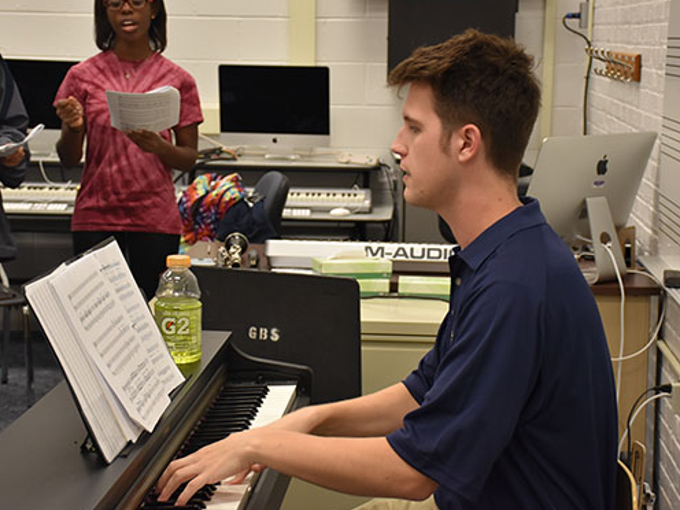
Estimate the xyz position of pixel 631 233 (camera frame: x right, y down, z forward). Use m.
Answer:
(0.94, -0.07, 3.09)

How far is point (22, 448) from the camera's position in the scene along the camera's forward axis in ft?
4.76

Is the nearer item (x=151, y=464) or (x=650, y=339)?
(x=151, y=464)

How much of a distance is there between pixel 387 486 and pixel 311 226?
3.30m

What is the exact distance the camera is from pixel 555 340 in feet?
4.48

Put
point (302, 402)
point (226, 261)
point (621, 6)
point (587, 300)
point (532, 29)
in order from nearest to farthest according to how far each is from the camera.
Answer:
point (587, 300), point (302, 402), point (226, 261), point (621, 6), point (532, 29)

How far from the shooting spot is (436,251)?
3.01 m

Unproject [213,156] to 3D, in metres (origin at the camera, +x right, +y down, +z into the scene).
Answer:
(-0.66, -0.51, 4.99)

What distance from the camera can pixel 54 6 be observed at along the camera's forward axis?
205 inches

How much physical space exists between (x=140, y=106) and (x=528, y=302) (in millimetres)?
1846

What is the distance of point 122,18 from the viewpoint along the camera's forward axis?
3.08 m

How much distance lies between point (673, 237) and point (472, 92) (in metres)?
1.55

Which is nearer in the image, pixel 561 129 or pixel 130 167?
pixel 130 167

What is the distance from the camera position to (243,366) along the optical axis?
2.03 metres

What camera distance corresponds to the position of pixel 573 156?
2.90 metres

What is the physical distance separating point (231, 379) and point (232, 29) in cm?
352

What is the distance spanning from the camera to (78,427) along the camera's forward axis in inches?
60.8

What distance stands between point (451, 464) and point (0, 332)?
158 inches

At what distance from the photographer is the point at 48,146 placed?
202 inches

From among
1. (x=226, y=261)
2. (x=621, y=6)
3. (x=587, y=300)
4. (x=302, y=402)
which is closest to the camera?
(x=587, y=300)

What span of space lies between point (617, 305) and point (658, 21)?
0.95 m

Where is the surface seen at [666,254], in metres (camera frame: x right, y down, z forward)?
(0.99, 0.00, 2.93)

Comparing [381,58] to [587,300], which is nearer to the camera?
[587,300]
